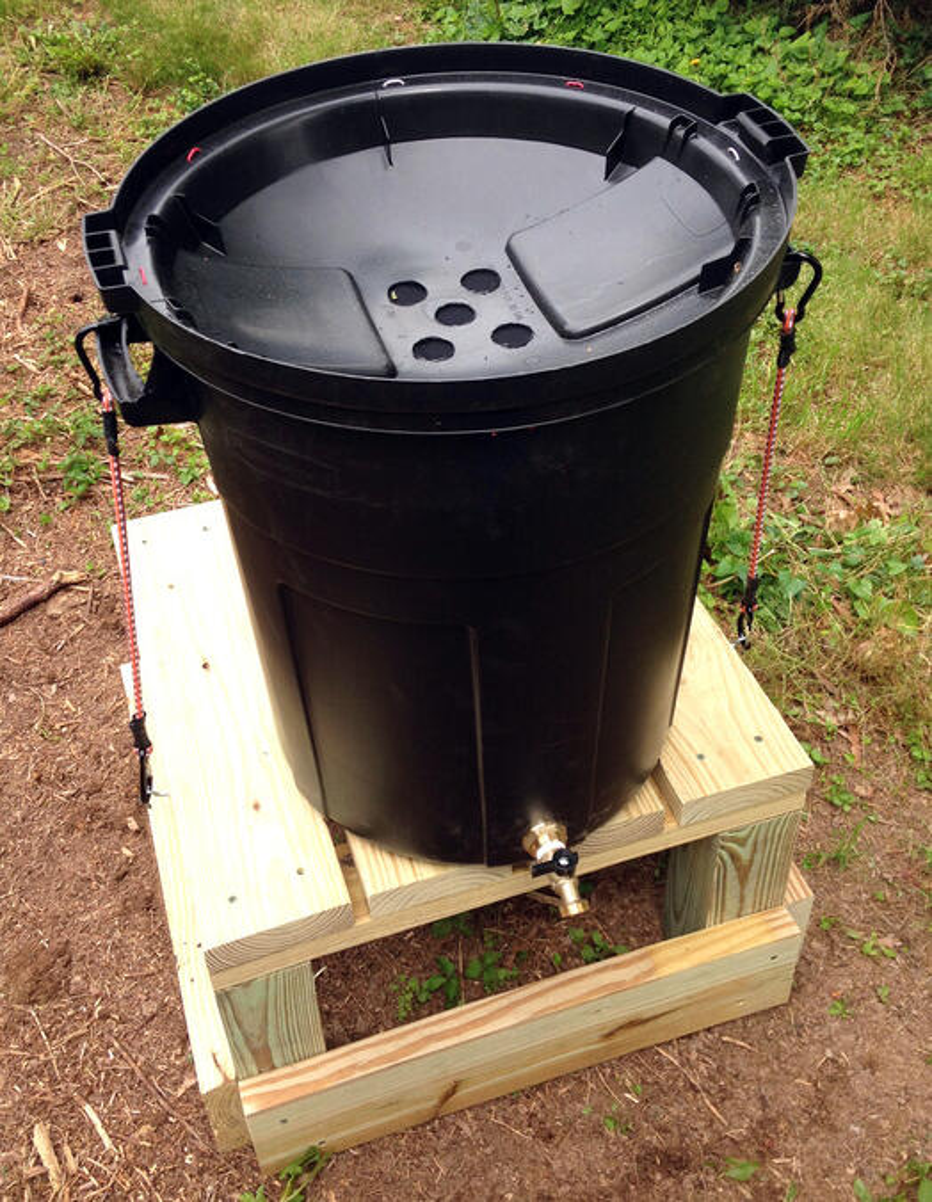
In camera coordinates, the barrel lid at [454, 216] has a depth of 1.64 meters.
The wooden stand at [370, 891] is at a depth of 1.69 meters.
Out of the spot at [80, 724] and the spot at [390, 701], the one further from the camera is the spot at [80, 724].
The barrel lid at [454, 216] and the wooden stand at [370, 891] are 0.67 meters apart.
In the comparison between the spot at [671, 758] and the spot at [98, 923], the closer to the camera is the spot at [671, 758].
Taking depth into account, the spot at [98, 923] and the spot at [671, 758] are 0.79 meters apart.
